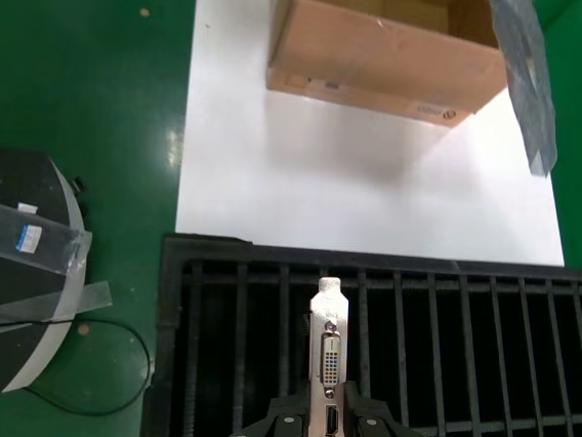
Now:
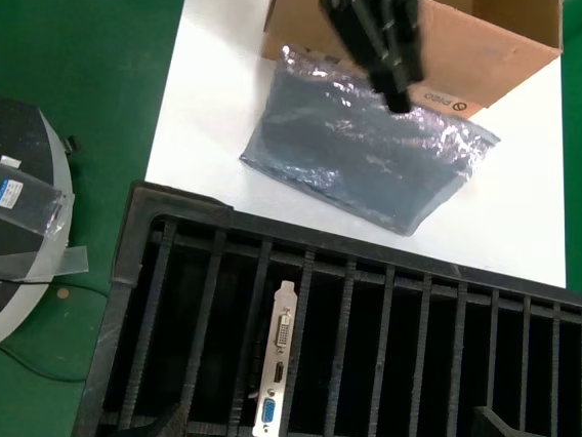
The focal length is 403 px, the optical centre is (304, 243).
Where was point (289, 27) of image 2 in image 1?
[292, 60]
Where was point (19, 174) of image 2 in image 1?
[37, 219]
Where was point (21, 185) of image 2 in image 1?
[39, 229]
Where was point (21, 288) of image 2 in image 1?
[49, 328]
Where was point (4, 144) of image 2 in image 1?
[20, 192]
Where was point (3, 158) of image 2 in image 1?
[20, 205]
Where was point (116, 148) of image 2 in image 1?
[119, 184]
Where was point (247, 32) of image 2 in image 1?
[253, 69]
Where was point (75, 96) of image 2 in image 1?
[75, 139]
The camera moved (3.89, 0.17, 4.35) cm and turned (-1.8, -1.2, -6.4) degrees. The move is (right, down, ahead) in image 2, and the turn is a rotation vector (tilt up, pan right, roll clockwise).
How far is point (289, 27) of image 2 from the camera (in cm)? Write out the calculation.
Same point in image 1: (292, 60)
Lens distortion: small
Corrected for the turn = (292, 60) rotated by (1.8, 1.2, 6.4) degrees = (322, 45)
Disparity in x = 322 - 289 = 33 px
Pixels from centre = 322 - 304 = 18 px
Depth = (focal length * move right - pixels from centre * move ahead) / disparity = (403 * 3.89 - 18 * 4.35) / 33 = (1567.67 - 78.3) / 33 = 1489.37 / 33 = 45.1 cm
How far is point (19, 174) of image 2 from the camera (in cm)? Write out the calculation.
Same point in image 1: (37, 219)
Lens distortion: small
Corrected for the turn = (37, 219) rotated by (1.8, 1.2, 6.4) degrees = (53, 178)
Disparity in x = 53 - 19 = 34 px
Pixels from centre = 53 - 304 = -251 px
Depth = (focal length * move right - pixels from centre * move ahead) / disparity = (403 * 3.89 - (-251) * 4.35) / 34 = (1567.67 - (-1091.85)) / 34 = 2659.52 / 34 = 78.2 cm
